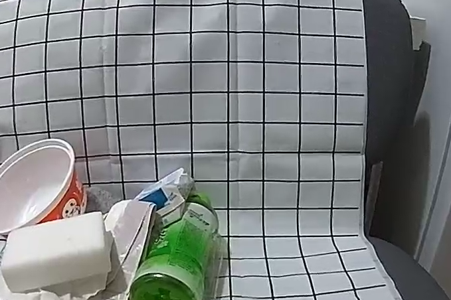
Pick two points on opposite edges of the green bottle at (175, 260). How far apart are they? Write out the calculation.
True span ≈ 5.7 cm
Endpoints: (148, 251), (205, 270)
Span in pixels = √((205 − 148)² + (270 − 251)²) = 60 px
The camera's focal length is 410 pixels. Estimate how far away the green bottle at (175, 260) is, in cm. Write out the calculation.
Depth = focal length × true span ÷ span in pixels = 410 × 5.7 ÷ 60 = 39.0 cm
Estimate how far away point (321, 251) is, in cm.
51.8
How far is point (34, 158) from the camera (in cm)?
47.4
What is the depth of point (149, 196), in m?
0.427
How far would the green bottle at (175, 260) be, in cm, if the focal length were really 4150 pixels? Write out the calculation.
Depth = focal length × true span ÷ span in pixels = 4150 × 5.7 ÷ 60 = 394.2 cm
